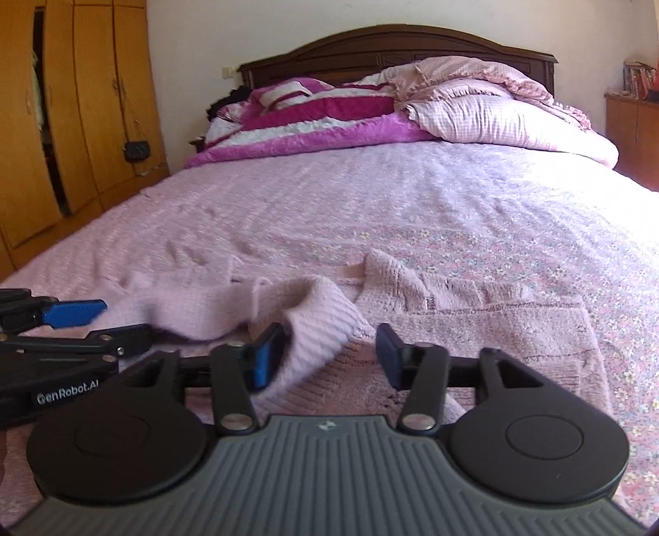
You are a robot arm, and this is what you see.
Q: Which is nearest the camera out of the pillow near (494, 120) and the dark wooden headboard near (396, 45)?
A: The pillow.
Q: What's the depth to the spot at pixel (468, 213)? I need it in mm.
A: 404 millimetres.
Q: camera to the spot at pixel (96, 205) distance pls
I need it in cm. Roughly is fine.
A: 174 centimetres.
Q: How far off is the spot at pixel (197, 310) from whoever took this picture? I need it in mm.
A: 174 millimetres.
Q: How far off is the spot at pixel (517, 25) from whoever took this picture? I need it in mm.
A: 1266 millimetres.
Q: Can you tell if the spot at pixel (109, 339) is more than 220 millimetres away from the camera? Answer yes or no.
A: No.
